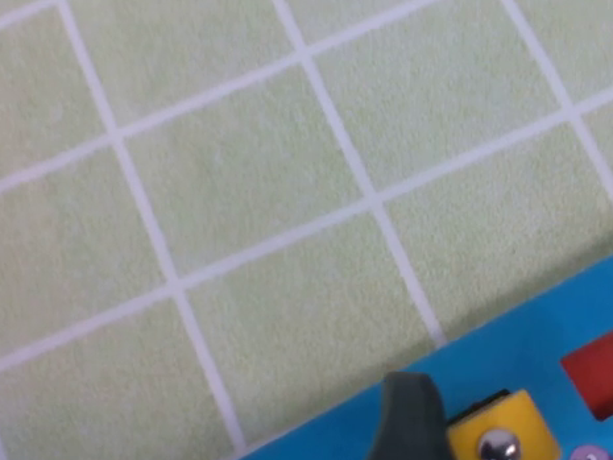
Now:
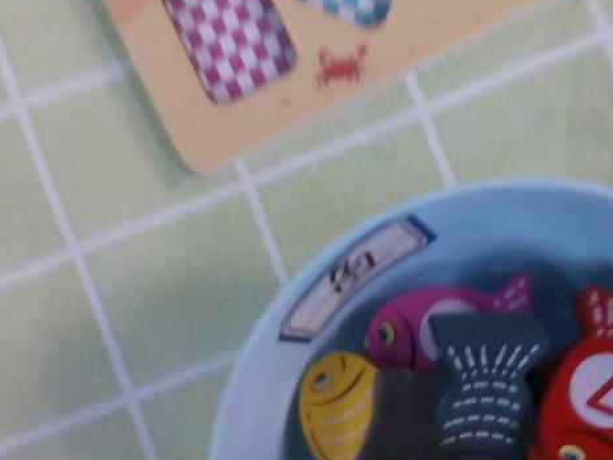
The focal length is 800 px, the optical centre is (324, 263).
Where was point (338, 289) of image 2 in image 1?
out of view
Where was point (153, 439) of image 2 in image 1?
out of view
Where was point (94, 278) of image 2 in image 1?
out of view
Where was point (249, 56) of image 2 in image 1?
out of view
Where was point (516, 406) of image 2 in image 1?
out of view
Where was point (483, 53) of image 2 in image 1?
out of view
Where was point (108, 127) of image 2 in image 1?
out of view
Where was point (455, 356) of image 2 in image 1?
out of view
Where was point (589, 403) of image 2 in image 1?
out of view
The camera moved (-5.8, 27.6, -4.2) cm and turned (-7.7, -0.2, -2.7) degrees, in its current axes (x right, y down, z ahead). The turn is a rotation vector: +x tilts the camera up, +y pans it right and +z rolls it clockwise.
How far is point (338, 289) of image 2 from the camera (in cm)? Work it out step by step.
Same point in image 1: out of view, so can't triangulate
Estimated depth ~ 17.5 cm
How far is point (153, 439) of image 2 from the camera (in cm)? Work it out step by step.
Same point in image 1: out of view, so can't triangulate
Estimated depth ~ 20.6 cm
